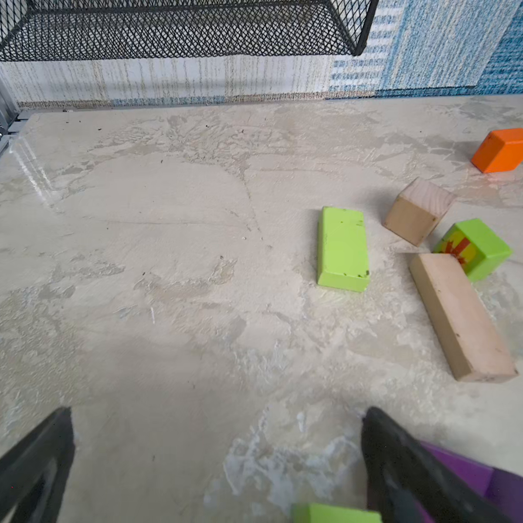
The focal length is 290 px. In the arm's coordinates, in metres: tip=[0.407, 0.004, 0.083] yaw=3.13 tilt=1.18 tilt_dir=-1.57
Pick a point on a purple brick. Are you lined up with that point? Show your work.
Purple brick: pixel (494, 480)
Spot straight below the gripper: (222, 454)
Error right in the image ≈ 0.107 m
Error up in the image ≈ -0.013 m
Image right, in the arm's axes = (cos(yaw), sin(yaw)) = (cos(3.13), sin(3.13)) = (-1.000, 0.012)
Image up, in the arm's axes = (-sin(yaw), cos(yaw)) = (-0.012, -1.000)
Move = error right × image right + error up × image up = 0.107 × (-1.000, 0.012) + (-0.013) × (-0.012, -1.000) = (-0.107, 0.014) m
New position = tip + move = (0.407, 0.004) + (-0.107, 0.014) = (0.300, 0.018) m
Length of the move = √((-0.107)² + 0.014²) = 0.108 m
Lined up (within 0.02 m)? 0.108 ≥ 0.02, so no
